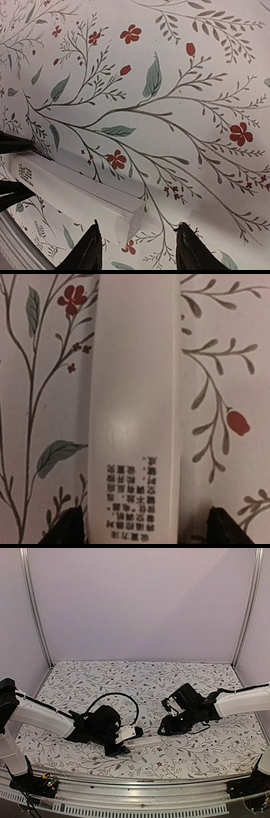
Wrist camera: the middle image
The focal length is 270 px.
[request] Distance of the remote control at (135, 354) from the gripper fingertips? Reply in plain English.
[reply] The gap is 6 cm.
